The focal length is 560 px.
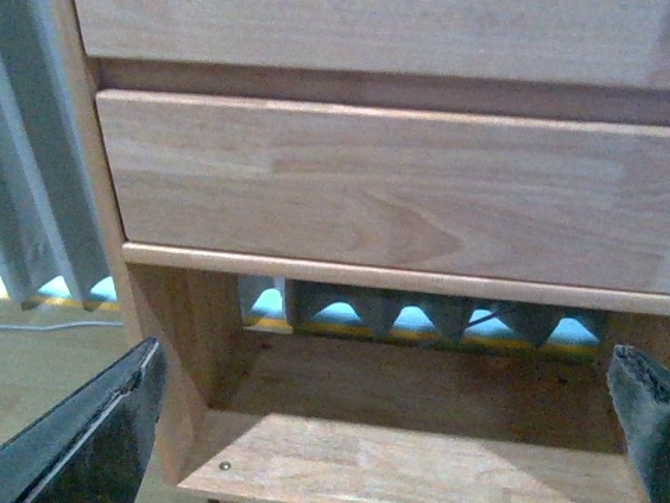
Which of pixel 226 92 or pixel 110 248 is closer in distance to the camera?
pixel 226 92

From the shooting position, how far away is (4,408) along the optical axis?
2.868 feet

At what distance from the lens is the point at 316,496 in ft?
2.100

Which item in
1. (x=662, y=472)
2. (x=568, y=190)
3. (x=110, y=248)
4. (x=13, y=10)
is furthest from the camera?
(x=13, y=10)

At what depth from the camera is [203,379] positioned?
0.722 meters

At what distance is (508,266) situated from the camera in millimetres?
433

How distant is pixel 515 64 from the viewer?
1.151ft

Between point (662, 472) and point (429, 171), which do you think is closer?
point (662, 472)

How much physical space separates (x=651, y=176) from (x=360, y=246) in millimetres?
212

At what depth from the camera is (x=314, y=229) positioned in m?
0.440

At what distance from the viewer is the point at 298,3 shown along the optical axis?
0.351m

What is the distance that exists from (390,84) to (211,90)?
12.9cm

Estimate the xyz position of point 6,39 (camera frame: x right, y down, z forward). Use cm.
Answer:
(-48.2, -31.0, 80.7)

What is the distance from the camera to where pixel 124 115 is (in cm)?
41.1

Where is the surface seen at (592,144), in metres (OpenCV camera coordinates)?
(0.174, -0.072, 0.372)

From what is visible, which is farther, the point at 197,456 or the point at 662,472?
the point at 197,456

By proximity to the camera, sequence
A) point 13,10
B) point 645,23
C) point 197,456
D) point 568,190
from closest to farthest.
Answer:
point 645,23, point 568,190, point 197,456, point 13,10

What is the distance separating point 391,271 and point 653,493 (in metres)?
0.361

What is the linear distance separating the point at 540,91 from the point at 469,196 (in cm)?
8.6

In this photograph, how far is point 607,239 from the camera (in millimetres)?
408

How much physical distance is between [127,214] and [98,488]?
407 mm

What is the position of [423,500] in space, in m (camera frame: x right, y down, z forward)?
(0.102, 0.287, 0.642)
